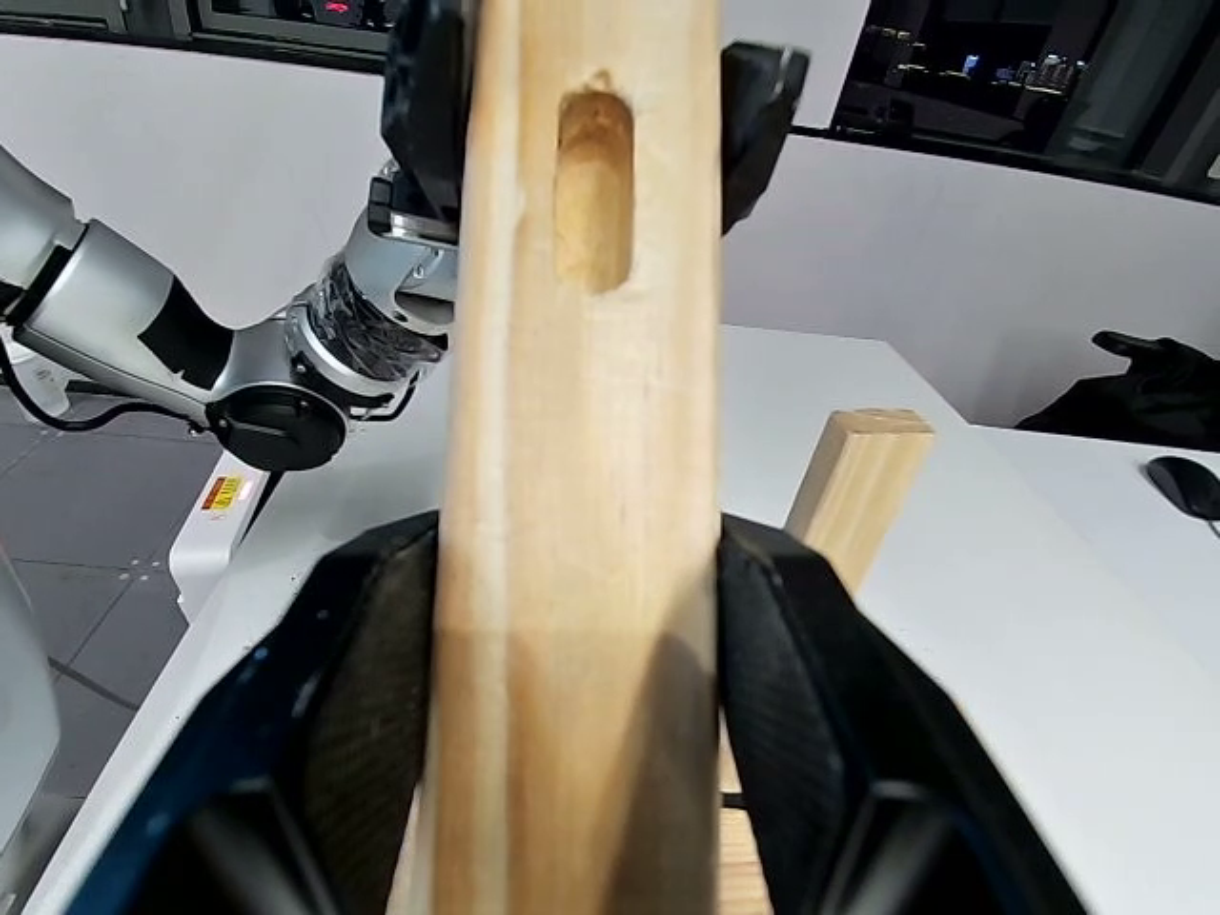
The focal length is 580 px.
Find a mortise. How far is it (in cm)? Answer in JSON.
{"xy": [595, 161], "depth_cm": 9.2}
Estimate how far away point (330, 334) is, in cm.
31.4
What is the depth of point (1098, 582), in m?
0.526
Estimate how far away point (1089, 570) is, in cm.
53.7
